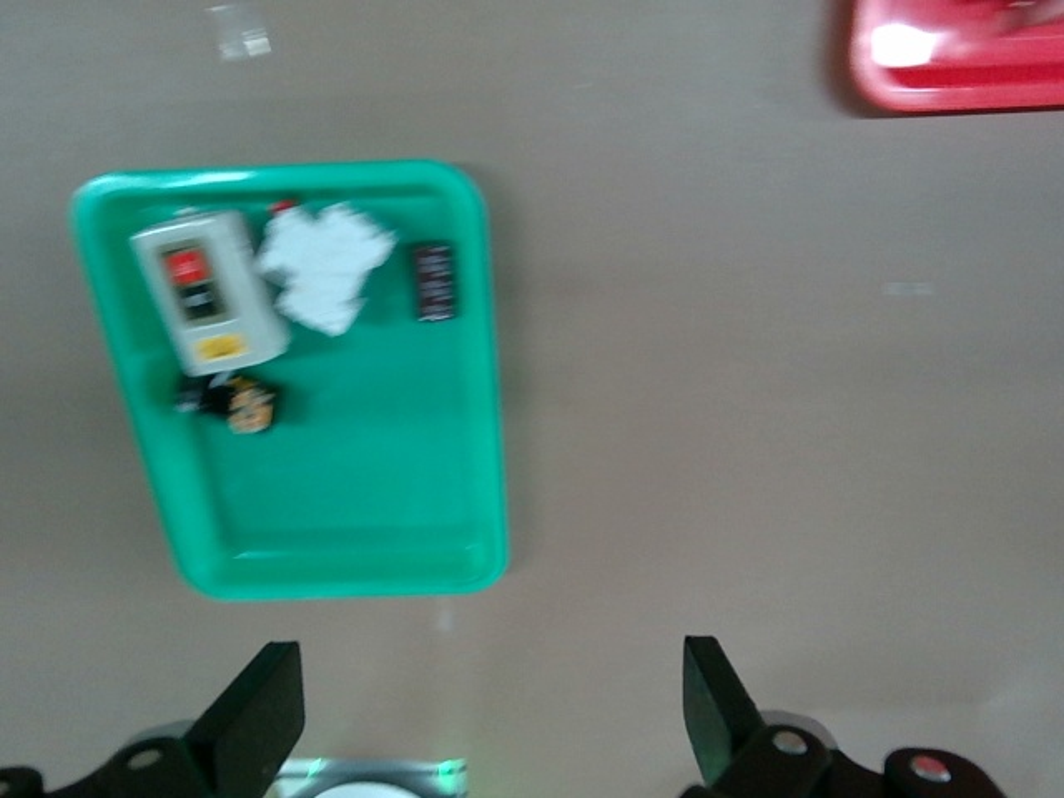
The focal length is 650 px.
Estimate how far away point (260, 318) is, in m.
0.419
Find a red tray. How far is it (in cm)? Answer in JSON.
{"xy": [921, 54], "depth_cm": 40.1}
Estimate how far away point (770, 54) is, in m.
0.403
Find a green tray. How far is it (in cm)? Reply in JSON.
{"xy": [371, 494], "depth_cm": 52.0}
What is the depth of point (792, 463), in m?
0.516
